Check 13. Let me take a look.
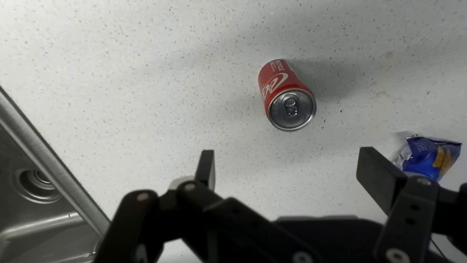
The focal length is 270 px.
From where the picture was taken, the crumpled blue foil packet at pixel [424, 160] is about 37.9 centimeters away.
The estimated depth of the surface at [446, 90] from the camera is 39.0 centimeters.
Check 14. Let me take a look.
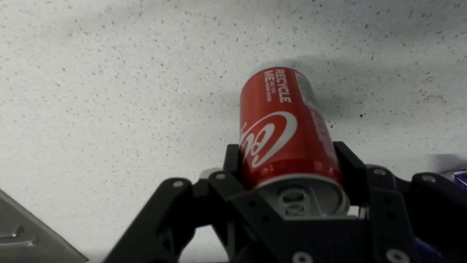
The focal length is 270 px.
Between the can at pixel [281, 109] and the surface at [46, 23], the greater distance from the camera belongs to the surface at [46, 23].
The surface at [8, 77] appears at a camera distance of 24.3 centimeters.
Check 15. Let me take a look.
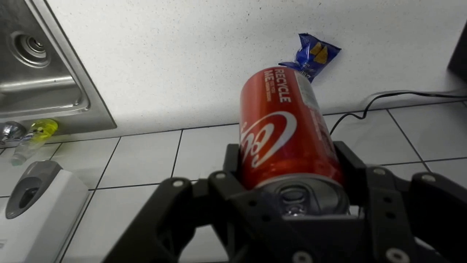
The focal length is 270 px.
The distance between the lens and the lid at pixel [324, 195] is 12.3 centimeters.
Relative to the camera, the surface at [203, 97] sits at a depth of 74.5 centimeters.
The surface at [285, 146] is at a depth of 12.5 centimeters.
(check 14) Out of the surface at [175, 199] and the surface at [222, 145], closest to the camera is the surface at [175, 199].
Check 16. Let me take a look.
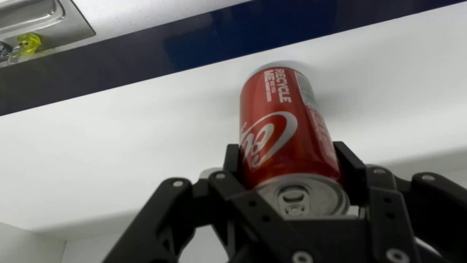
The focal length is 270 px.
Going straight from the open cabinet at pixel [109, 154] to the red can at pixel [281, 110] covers 21.0 centimeters.
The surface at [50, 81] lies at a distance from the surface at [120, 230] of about 32.5 centimeters.
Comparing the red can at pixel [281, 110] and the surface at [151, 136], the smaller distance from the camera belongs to the red can at pixel [281, 110].
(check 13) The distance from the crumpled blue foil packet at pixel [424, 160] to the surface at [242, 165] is 26.9 centimeters.
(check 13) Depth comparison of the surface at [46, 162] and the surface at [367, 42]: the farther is the surface at [46, 162].
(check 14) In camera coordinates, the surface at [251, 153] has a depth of 13.3 centimeters.
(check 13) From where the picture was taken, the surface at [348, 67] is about 36.9 centimeters away.
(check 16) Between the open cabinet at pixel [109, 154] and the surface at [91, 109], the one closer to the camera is the surface at [91, 109].
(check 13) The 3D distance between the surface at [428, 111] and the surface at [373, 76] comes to 11.5 centimeters.
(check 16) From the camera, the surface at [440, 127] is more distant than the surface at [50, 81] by 7.7 centimeters.
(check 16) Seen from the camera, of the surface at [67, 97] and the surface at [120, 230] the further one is the surface at [120, 230].
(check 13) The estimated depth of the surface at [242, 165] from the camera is 45.7 centimeters.
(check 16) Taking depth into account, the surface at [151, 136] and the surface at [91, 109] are 5.9 centimeters apart.
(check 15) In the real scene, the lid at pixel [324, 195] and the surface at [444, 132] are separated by 72.0 centimeters, point to point.
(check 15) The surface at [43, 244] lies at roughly 50.5 centimeters from the camera.
